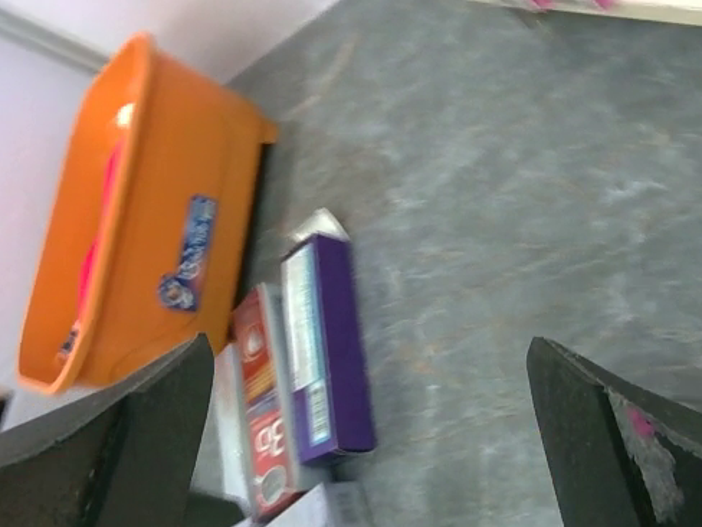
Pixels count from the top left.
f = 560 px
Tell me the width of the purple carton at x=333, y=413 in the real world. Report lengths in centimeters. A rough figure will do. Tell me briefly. Side to side, the width of the purple carton at x=333, y=413 is about 6cm.
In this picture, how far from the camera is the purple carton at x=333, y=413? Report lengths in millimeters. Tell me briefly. The distance from the camera to the purple carton at x=333, y=413 is 413mm.
